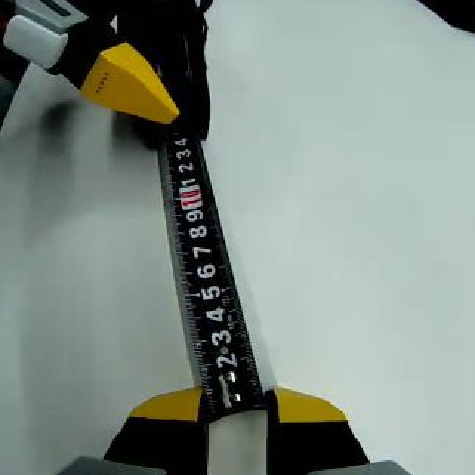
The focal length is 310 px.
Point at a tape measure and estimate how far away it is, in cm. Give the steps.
Pixel: (221, 347)
Edges: (176, 282), (230, 268)
Span in pixels = sqrt((230 - 176)**2 + (282 - 268)**2) = 56 px
Real span ~ 2.2 cm
Distance = focal length * real span / span in pixels = 310 * 2.2 / 56 = 12.2 cm
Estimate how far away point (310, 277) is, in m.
0.144
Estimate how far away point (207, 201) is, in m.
0.137
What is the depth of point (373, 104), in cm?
19.6
